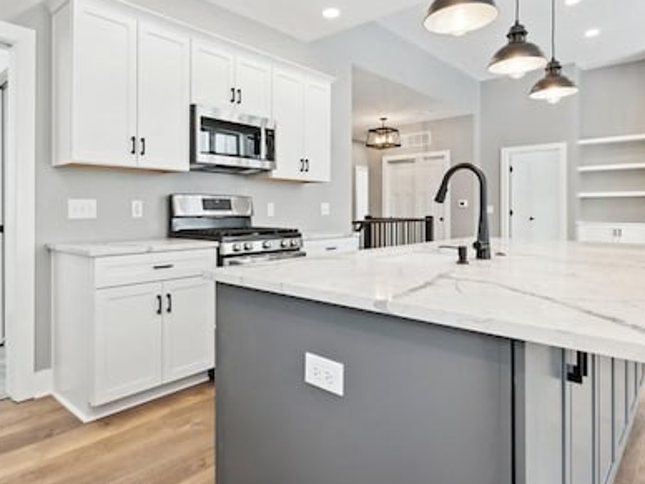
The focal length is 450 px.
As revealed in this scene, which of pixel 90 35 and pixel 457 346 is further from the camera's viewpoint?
pixel 90 35

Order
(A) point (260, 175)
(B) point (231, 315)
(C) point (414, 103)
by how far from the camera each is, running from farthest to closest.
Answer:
1. (C) point (414, 103)
2. (A) point (260, 175)
3. (B) point (231, 315)

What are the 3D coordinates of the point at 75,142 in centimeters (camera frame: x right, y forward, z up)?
(-141, 243, 57)

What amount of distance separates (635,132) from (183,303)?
6751 millimetres

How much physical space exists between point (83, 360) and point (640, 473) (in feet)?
8.54

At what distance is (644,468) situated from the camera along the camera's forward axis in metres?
2.02

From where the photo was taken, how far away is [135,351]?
2.43 metres

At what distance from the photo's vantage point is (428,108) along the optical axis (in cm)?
679

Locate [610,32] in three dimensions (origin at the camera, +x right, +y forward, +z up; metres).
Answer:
(3.26, 5.14, 2.40)

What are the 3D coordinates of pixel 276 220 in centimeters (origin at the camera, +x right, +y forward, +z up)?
(-43, 406, 21)

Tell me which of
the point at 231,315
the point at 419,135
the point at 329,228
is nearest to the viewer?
the point at 231,315

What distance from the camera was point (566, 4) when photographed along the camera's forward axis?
4271mm

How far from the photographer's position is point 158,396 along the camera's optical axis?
2634 millimetres

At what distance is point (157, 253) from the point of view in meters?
2.49

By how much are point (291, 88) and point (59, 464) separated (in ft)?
10.1

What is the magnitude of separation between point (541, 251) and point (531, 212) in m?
5.17

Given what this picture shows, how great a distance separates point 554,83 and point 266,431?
259cm

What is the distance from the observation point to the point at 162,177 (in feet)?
10.2

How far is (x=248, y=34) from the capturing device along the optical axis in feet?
11.9

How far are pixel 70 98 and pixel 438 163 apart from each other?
252 inches

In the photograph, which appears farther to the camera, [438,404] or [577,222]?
[577,222]

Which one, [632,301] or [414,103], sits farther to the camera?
[414,103]

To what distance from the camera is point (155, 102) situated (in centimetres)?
279
